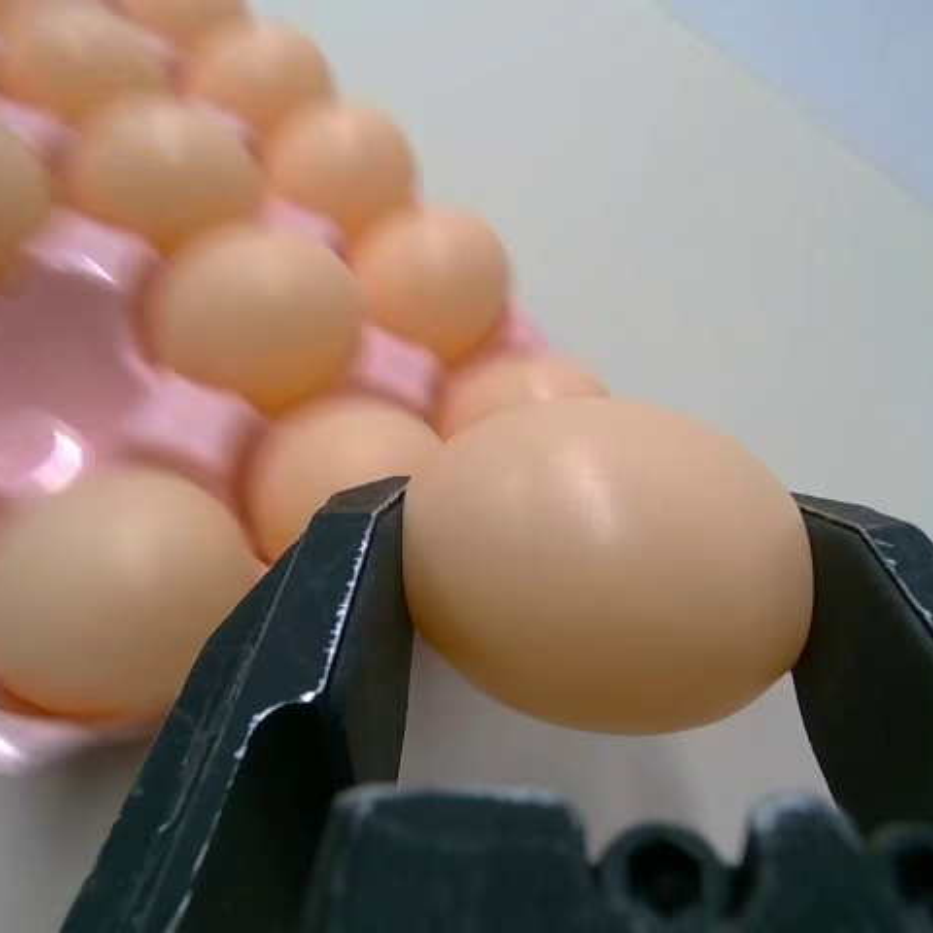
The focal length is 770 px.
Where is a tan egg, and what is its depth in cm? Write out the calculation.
Position in the image: (96, 591)
Edge pixels: (23, 697), (174, 476)
Size in the image = sqrt((174 - 23)^2 + (697 - 476)^2) = 268 px
Actual size: about 3.4 cm
Distance from the camera = focal length * actual size / size in the image = 770 * 3.4 / 268 = 9.8 cm
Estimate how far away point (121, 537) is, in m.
0.101
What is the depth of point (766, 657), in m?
0.080
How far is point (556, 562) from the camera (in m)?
0.078
